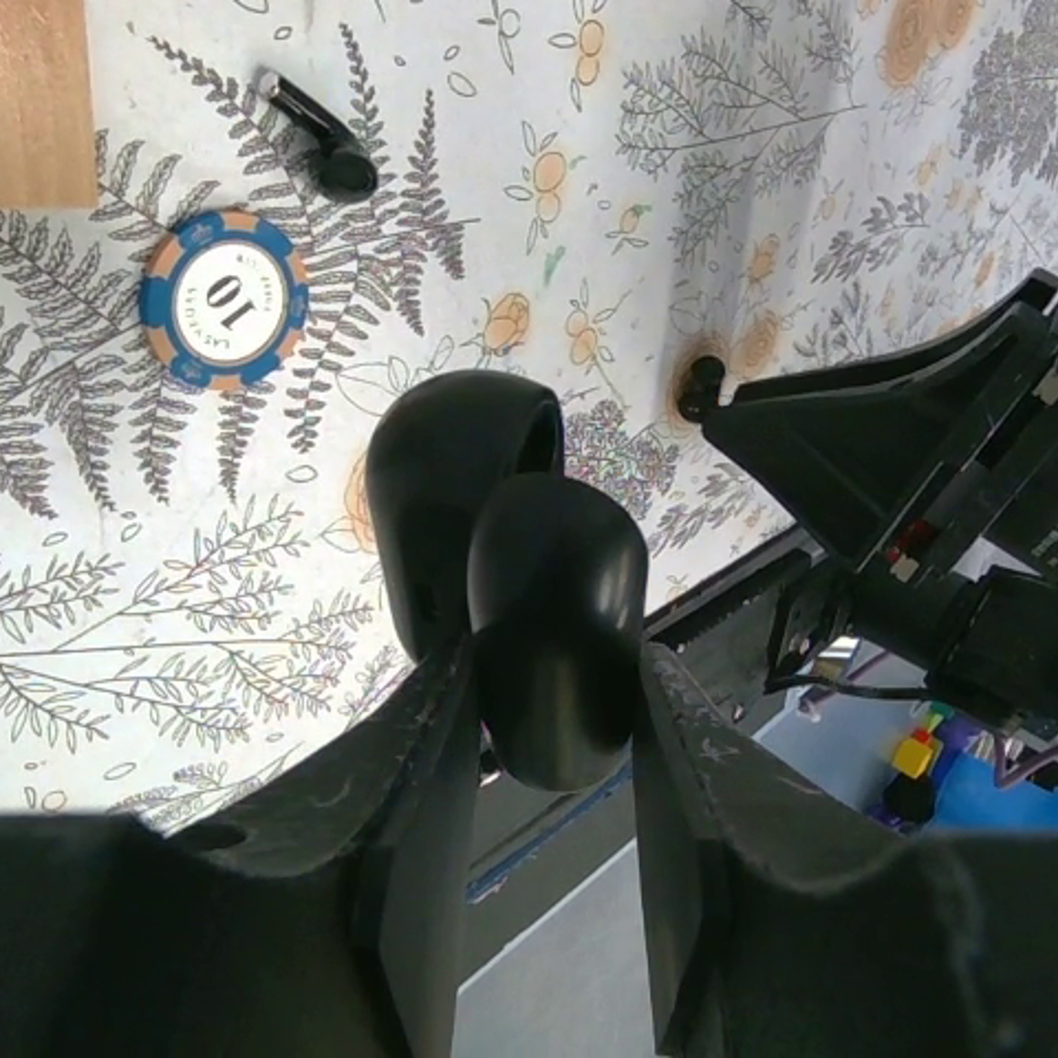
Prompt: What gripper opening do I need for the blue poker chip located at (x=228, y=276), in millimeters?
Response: 38 mm

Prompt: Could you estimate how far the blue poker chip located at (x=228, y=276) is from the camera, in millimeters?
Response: 206 mm

